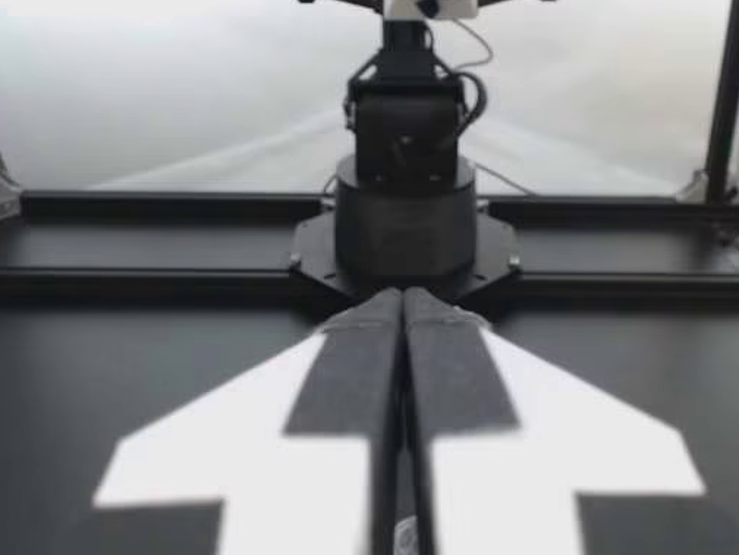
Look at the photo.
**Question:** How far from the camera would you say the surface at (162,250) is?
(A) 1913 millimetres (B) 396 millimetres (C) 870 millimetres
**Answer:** C

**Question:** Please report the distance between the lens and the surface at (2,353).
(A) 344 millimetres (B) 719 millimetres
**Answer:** B

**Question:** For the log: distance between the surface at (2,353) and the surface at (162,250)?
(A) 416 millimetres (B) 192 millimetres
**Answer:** B

